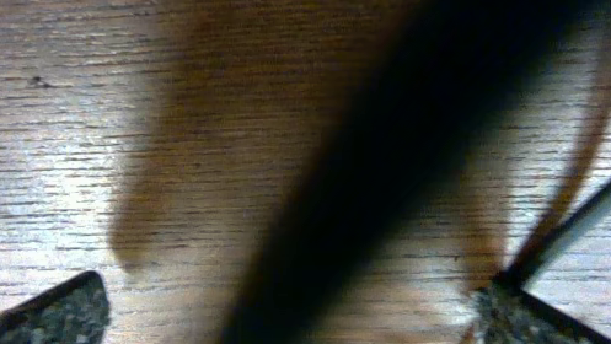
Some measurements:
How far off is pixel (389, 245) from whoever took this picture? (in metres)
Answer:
0.091m
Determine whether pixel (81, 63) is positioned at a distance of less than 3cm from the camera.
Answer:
nope
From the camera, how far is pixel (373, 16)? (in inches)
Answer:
2.4in
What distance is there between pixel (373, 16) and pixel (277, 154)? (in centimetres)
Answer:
3.1cm
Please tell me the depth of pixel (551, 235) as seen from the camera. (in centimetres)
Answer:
8.6cm
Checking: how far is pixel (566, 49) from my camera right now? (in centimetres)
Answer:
6.2cm
